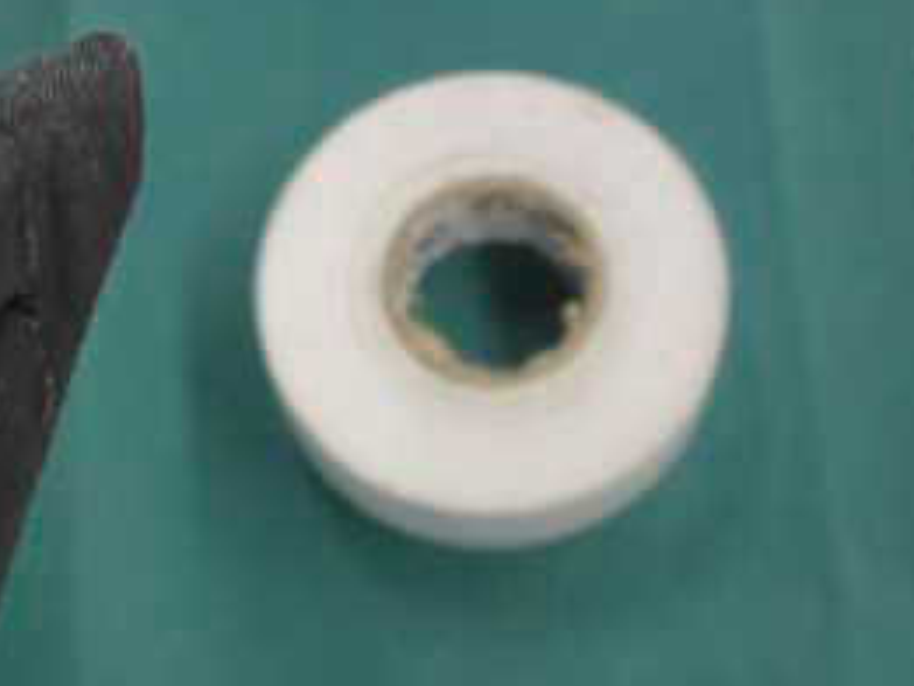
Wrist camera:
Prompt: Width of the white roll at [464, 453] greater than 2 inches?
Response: Yes.

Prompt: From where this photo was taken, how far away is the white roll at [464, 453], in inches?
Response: 14

